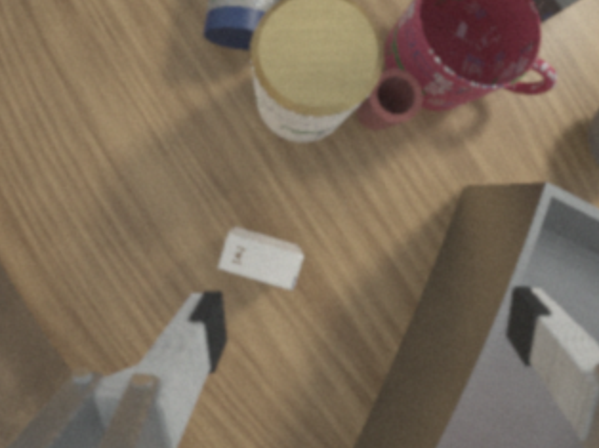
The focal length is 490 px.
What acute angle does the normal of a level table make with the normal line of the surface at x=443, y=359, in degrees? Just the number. 90
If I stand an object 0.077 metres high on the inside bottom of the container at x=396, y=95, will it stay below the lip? Nope.
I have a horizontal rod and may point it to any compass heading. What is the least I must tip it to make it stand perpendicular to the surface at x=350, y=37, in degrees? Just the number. 90
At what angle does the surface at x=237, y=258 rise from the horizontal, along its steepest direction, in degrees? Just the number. 0
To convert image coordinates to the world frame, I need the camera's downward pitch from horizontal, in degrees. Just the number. 85
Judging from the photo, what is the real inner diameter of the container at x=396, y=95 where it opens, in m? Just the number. 0.025
